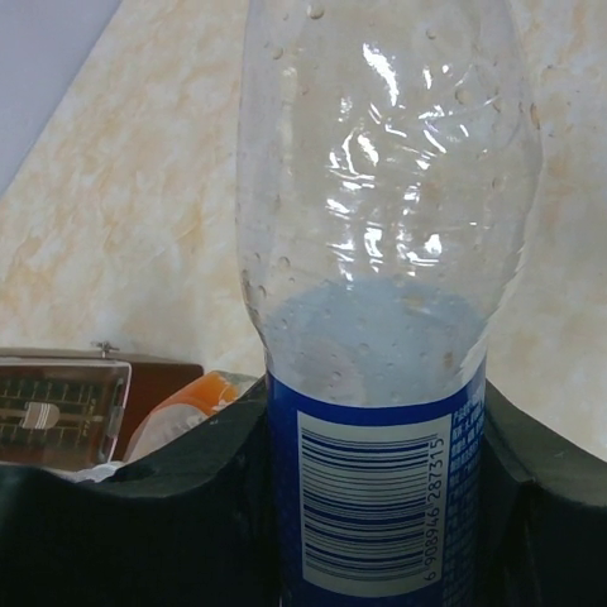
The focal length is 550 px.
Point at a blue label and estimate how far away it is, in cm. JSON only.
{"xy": [374, 467], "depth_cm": 8.3}
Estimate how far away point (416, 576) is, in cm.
9.0
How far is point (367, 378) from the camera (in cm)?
7.9
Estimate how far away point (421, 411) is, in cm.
8.1
